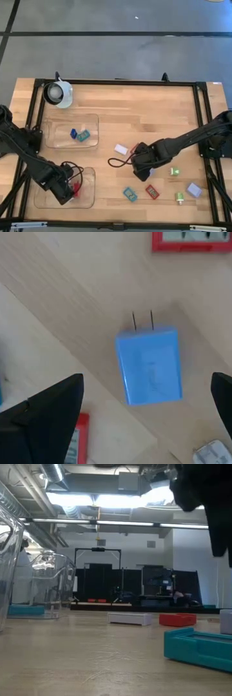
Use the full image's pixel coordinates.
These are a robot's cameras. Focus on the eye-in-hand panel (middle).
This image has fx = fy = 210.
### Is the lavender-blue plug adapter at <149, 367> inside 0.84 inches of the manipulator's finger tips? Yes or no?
no

